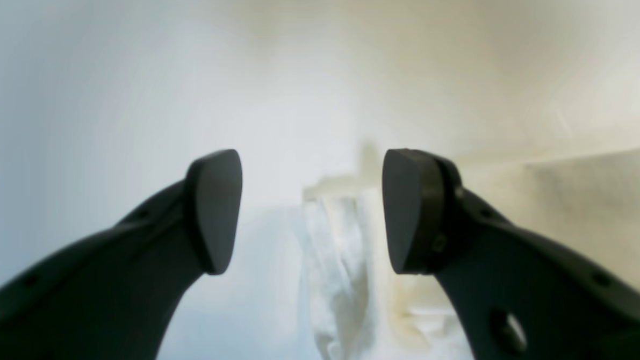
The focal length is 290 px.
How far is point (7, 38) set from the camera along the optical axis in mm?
263

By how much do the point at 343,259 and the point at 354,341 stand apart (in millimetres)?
53

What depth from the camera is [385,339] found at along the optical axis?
0.586ft

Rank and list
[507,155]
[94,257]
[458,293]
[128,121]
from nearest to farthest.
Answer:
[94,257]
[458,293]
[507,155]
[128,121]

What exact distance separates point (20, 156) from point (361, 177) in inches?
12.14

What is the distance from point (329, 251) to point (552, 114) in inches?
5.98

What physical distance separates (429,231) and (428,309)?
11.8 centimetres

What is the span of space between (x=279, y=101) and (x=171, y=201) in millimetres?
133

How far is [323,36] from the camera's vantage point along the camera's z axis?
0.191 meters

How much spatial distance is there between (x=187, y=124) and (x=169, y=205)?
0.512ft

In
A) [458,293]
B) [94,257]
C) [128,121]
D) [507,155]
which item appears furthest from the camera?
[128,121]

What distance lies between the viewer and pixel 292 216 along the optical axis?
195 mm

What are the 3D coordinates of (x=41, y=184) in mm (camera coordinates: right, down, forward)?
(-246, 4, 254)

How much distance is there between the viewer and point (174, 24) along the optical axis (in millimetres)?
217

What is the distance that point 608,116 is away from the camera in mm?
157

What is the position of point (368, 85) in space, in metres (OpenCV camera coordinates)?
(0.031, -0.060, 0.186)

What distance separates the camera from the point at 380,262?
0.180 meters

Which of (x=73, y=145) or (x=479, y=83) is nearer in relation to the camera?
(x=479, y=83)

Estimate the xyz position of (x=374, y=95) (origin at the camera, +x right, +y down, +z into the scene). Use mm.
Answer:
(34, -53, 185)

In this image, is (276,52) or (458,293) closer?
(458,293)

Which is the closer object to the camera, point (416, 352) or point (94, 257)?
point (94, 257)

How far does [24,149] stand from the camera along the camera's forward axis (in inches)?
10.18

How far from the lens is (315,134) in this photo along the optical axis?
0.193 meters
